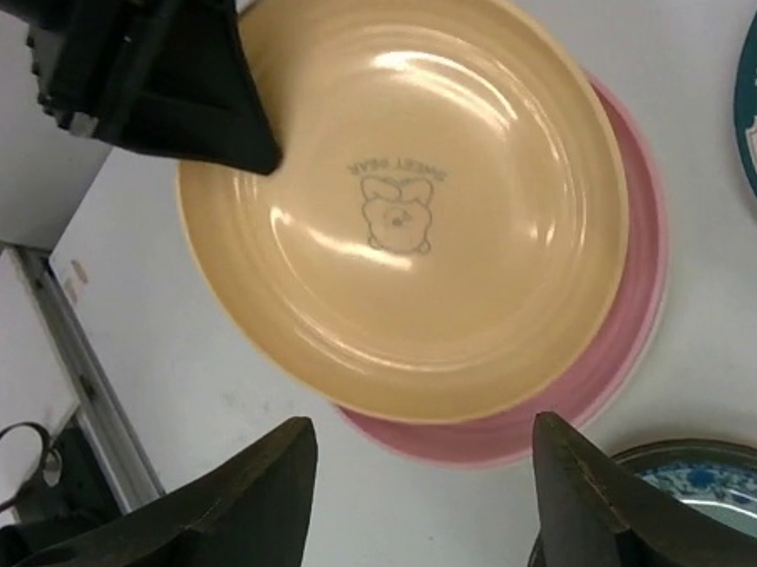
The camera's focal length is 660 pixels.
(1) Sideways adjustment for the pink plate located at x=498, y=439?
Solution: right 2.9 centimeters
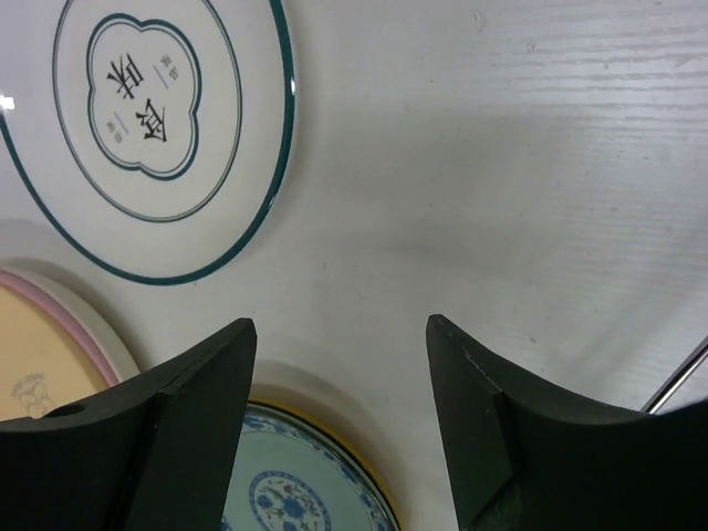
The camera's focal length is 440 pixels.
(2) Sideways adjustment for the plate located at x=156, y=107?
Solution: left 9.2 centimeters
